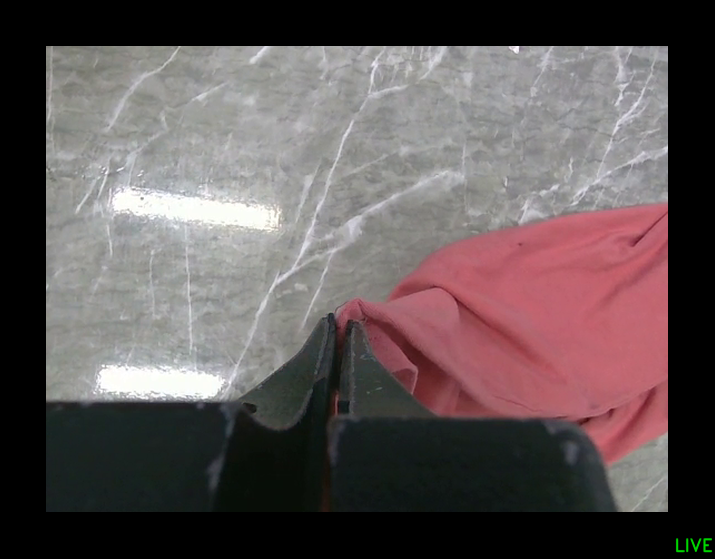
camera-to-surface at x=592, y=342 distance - 12.2 inches.
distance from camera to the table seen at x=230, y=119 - 11.5 inches.
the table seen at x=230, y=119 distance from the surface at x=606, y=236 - 11.3 inches.
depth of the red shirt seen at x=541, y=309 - 12.2 inches.
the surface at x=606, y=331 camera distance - 12.3 inches.
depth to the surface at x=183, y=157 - 11.3 inches.
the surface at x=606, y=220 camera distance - 13.0 inches.
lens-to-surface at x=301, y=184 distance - 11.8 inches.
